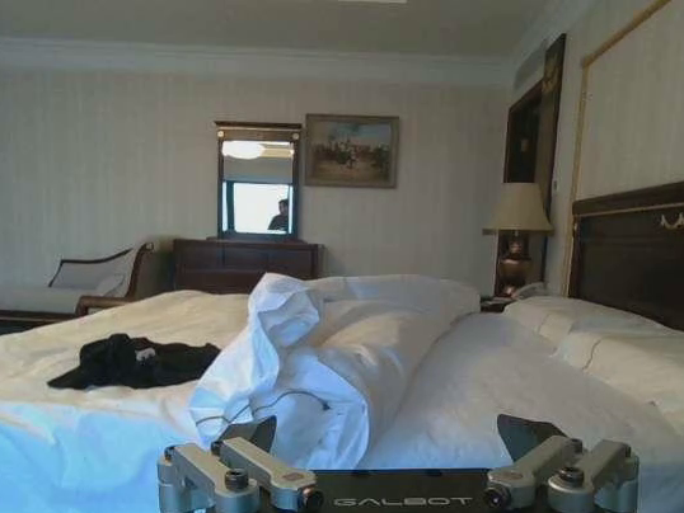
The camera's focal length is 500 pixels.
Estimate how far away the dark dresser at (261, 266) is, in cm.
400.3
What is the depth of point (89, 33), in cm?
396.8
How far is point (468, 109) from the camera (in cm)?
428.3
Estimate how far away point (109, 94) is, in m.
4.288
